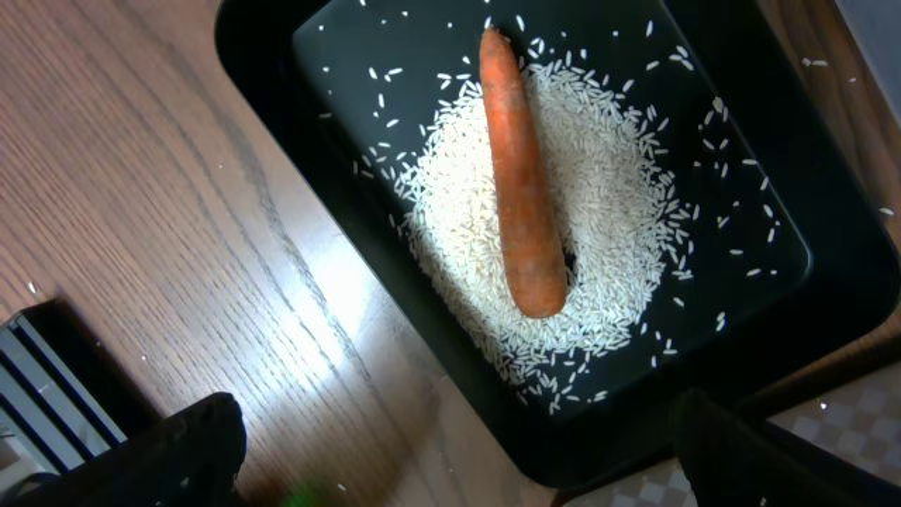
Left or right of the claw is the black tray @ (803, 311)?
right
Please estimate how far the black tray lies ahead of the gripper tips along its pointing axis. Measure in m. Leave out the unit.
0.116
To grab the carrot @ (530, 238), do I steer left or right?
right
Tell me how much farther the gripper must advance to line up with the carrot. Measure in m. Leave out the unit.
0.121
